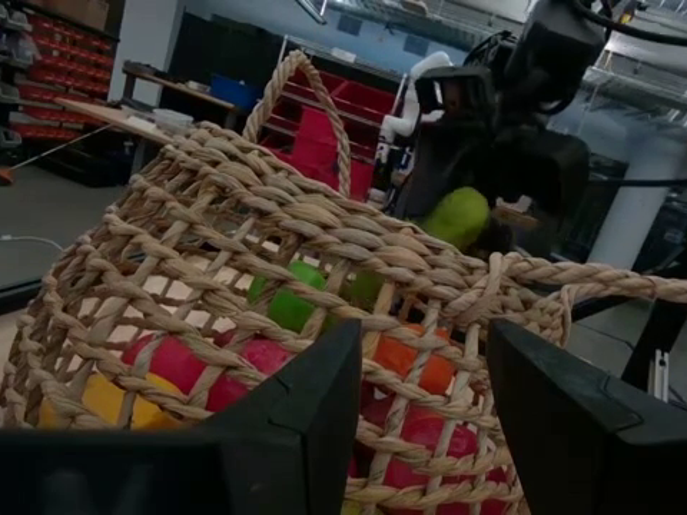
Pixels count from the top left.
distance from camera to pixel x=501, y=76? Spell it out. Three hundred twenty-nine millimetres
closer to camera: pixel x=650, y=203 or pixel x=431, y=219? Pixel x=431, y=219
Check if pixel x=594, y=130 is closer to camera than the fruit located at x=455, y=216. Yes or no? No
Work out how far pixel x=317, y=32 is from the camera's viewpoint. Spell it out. Four thousand three hundred seventy-five millimetres
